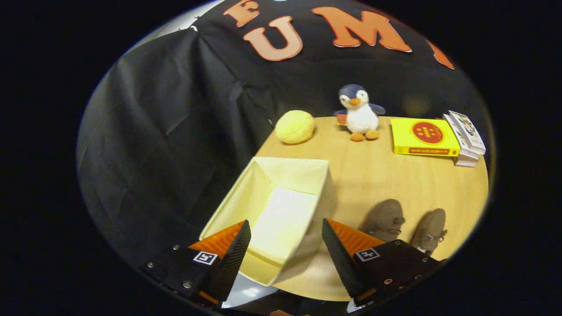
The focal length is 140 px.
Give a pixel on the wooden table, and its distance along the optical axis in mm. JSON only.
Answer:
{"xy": [395, 184], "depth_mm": 311}

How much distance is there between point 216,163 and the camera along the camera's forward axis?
0.820m

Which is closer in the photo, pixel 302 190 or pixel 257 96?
pixel 302 190

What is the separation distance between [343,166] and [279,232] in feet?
0.963

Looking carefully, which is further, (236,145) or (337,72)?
(236,145)

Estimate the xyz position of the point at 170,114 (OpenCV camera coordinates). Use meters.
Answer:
(-0.630, -0.307, 0.553)

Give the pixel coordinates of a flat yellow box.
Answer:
[422,137]

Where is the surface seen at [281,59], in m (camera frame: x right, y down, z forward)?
(-0.021, -0.640, 0.578)

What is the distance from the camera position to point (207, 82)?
678 mm

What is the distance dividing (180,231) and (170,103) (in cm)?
82.1

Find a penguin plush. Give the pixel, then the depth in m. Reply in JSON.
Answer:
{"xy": [360, 113], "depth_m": 0.417}

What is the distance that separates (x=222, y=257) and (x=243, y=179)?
0.861ft

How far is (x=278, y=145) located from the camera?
0.643 meters

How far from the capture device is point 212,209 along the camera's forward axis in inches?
30.19

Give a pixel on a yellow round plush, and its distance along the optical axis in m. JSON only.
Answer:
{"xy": [295, 127], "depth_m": 0.525}

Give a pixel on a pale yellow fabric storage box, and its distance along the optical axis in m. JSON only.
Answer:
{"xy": [307, 174], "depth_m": 0.302}

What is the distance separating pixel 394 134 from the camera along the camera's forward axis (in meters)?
0.374

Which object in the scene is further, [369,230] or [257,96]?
[257,96]

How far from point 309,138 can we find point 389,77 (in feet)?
1.681

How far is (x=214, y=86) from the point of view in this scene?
28.30 inches

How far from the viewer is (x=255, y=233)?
354mm

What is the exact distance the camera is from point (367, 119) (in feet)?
1.358
